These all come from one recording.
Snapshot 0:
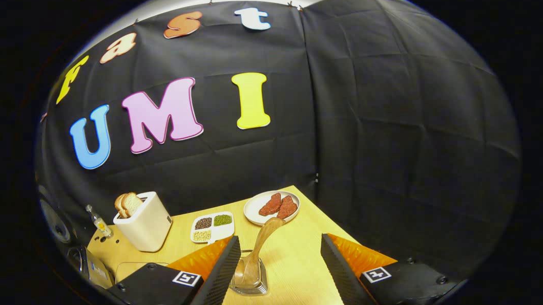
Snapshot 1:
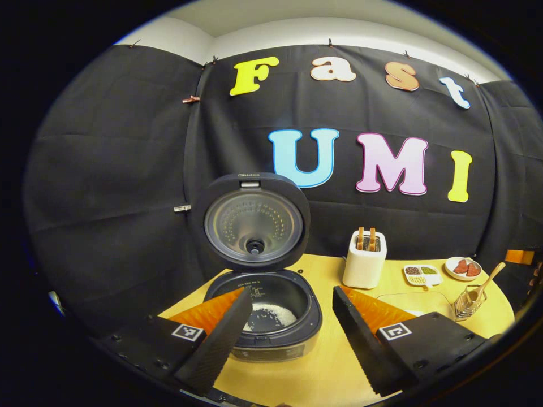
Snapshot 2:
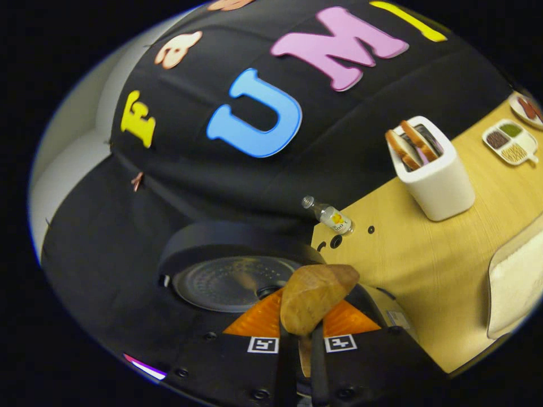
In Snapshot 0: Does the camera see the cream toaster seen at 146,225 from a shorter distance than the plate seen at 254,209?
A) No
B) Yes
B) Yes
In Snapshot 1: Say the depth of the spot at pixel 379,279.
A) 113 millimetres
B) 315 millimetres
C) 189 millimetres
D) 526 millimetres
D) 526 millimetres
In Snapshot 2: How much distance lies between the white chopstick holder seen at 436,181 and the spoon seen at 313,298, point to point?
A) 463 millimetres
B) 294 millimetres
B) 294 millimetres
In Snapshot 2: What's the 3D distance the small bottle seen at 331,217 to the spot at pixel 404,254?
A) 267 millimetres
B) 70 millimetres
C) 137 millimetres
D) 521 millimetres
A) 267 millimetres
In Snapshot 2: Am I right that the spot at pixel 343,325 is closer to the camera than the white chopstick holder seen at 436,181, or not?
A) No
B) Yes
B) Yes
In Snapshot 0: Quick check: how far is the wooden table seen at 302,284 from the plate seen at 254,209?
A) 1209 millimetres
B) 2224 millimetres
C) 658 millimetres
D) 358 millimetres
D) 358 millimetres
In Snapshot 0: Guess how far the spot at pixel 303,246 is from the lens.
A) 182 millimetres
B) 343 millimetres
B) 343 millimetres
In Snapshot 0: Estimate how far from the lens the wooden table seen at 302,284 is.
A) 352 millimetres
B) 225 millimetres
B) 225 millimetres
